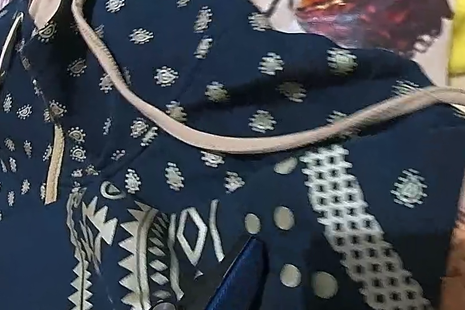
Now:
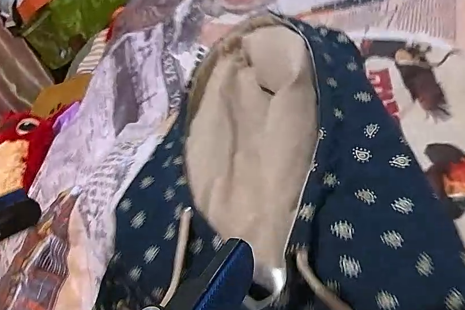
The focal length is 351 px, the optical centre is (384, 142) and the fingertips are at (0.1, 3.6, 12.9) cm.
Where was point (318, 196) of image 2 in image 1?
out of view
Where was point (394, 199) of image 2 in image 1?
out of view
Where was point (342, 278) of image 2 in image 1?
[106, 17]
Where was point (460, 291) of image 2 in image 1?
[211, 12]
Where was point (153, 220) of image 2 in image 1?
out of view
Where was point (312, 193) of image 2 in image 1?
out of view
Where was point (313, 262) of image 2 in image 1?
[88, 9]
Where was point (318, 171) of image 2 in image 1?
out of view
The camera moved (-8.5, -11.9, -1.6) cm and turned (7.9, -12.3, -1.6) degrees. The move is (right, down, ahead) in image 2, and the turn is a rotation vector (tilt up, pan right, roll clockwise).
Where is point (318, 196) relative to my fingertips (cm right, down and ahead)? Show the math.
Match in image 1: out of view, so can't triangulate
Estimated depth ≈ 18.8 cm
Right of the camera = (x - centre x) × depth / focal length = (318 - 384) × 18.8 / 351 = -3.5 cm
Down from the camera = (y - centre y) × depth / focal length = (196 - 142) × 18.8 / 351 = 2.9 cm
From the fingertips = (right, down, depth) - fingertips = (-3.5, 2.9, 18.8) - (0.1, 3.6, 12.9) = (-3.6, -0.7, 5.9) cm
Is that point where the fingertips would close? no
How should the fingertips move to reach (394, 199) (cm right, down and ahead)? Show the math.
Match in image 1: out of view, so can't triangulate
Estimated depth ≈ 20.2 cm
Right of the camera = (x - centre x) × depth / focal length = (394 - 384) × 20.2 / 351 = 0.6 cm
Down from the camera = (y - centre y) × depth / focal length = (199 - 142) × 20.2 / 351 = 3.3 cm
From the fingertips = (right, down, depth) - fingertips = (0.6, 3.3, 20.2) - (0.1, 3.6, 12.9) = (0.5, -0.3, 7.3) cm
Is that point where the fingertips would close? no
